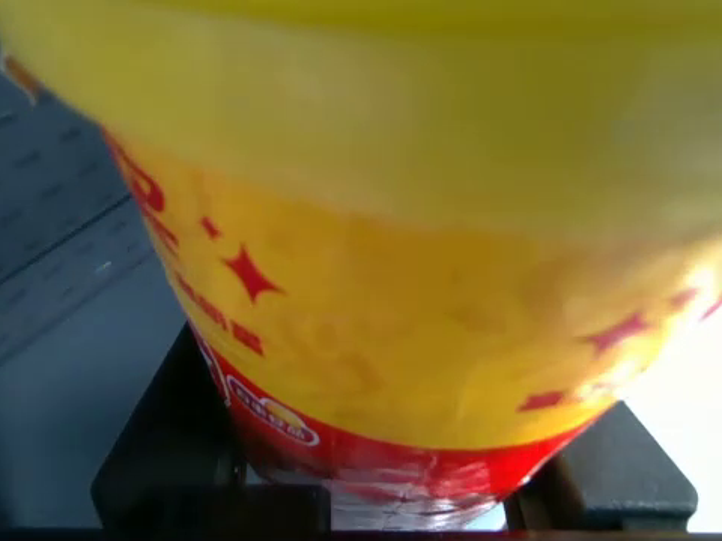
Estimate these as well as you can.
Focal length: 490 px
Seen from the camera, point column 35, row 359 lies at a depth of 0.291 metres.
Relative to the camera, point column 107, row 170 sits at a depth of 0.270 metres.
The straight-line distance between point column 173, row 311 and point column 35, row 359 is 0.088 metres.
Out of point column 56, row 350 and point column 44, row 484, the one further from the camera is point column 56, row 350.
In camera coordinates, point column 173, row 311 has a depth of 0.322 metres.
